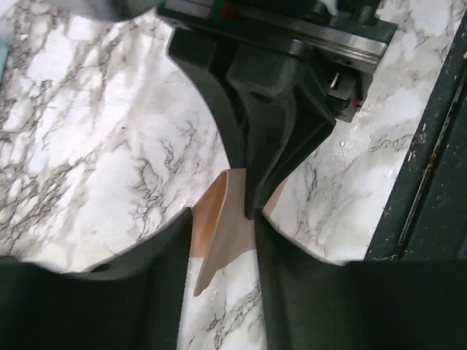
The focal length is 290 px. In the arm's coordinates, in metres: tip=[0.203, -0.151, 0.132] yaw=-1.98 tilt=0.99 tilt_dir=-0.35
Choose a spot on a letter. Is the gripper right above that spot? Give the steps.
Letter: pixel (219, 200)
Spot straight below the gripper: (223, 214)
Offset right in the picture ≈ -0.003 m
Offset up in the picture ≈ 0.007 m
Picture right, in the arm's axes = (cos(yaw), sin(yaw)) = (cos(-1.98), sin(-1.98)) = (-0.398, -0.917)
Picture up, in the arm's axes = (-sin(yaw), cos(yaw)) = (0.917, -0.398)
Move = offset right · picture right + offset up · picture up = -0.003 · (-0.398, -0.917) + 0.007 · (0.917, -0.398) = (0.008, 0.000) m
New position = tip + move = (0.203, -0.151) + (0.008, 0.000) = (0.211, -0.151) m
Distance to move = √(0.008² + 0.000²) = 0.008 m
Lined up (within 0.02 m)? 0.008 < 0.02, so yes
